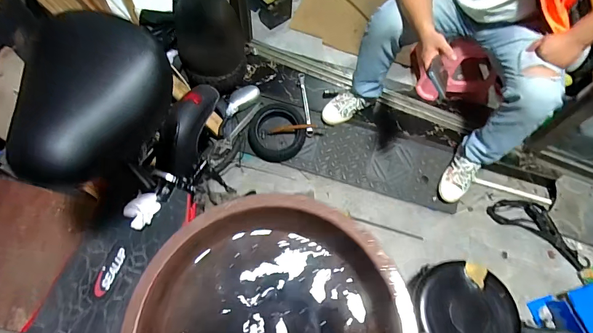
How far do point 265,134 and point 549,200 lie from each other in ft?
3.827

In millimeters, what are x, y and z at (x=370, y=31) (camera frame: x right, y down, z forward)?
(242, -441, 1154)

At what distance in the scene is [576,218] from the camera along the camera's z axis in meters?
1.361

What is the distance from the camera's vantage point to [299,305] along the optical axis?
553 millimetres

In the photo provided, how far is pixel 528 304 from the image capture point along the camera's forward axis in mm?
1277

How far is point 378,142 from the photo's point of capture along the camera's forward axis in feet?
4.791

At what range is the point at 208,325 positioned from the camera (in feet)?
1.748

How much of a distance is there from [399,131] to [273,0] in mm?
816

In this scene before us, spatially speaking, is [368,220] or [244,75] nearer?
[368,220]

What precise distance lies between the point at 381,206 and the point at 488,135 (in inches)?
18.01

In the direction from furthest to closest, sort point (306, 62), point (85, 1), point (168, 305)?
point (306, 62)
point (85, 1)
point (168, 305)

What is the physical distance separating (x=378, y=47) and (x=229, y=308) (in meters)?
0.961

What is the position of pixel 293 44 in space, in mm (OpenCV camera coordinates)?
(-16, -576, 1665)

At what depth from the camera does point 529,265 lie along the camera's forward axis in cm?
132.3

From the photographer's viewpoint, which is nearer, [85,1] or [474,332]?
[474,332]

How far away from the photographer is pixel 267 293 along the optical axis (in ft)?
1.837

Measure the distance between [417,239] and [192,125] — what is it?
93.2cm

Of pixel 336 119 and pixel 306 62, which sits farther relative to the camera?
pixel 306 62

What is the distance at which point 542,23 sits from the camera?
1.040 m

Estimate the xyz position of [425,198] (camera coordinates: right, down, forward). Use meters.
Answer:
(0.517, 0.127, 1.415)

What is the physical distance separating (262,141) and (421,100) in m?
0.731

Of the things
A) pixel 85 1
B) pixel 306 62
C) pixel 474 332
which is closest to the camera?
pixel 474 332

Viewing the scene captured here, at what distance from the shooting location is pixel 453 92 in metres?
1.510
